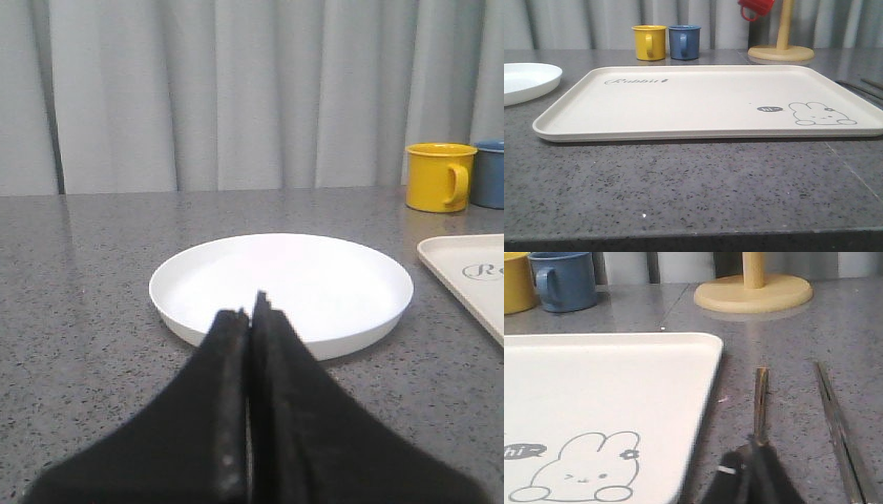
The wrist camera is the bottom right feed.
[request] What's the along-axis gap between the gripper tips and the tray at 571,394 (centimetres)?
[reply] 25.4 cm
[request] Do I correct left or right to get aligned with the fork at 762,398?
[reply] right
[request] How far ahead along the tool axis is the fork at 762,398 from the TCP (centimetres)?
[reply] 23.5 cm
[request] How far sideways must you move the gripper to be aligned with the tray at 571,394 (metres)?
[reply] left: 0.135 m
